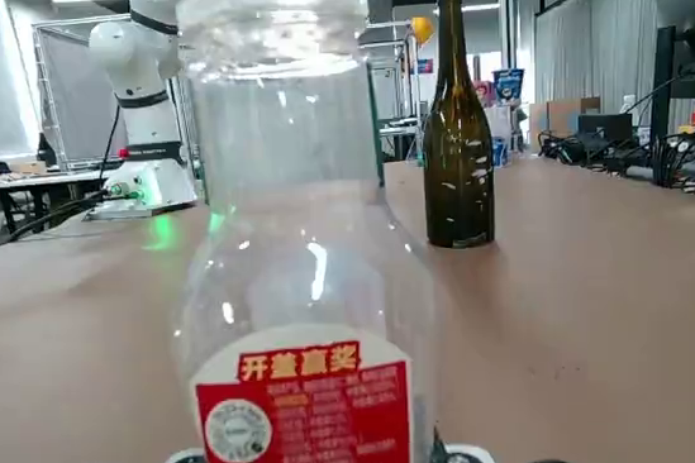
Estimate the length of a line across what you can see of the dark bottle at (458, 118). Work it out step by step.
True span ≈ 6.7 cm
Opposite edges: (428, 120), (485, 118)
Span in pixels = √((485 - 428)² + (120 - 118)²) = 57 px
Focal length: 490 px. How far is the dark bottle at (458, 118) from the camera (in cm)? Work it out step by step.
Distance from the camera = focal length · true span / span in pixels = 490 · 6.7 / 57 = 57.6 cm
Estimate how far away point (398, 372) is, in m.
0.09
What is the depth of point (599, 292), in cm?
42.2
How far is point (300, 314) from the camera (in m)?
0.09
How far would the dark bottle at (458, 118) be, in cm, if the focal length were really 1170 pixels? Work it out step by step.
Distance from the camera = focal length · true span / span in pixels = 1170 · 6.7 / 57 = 137.5 cm
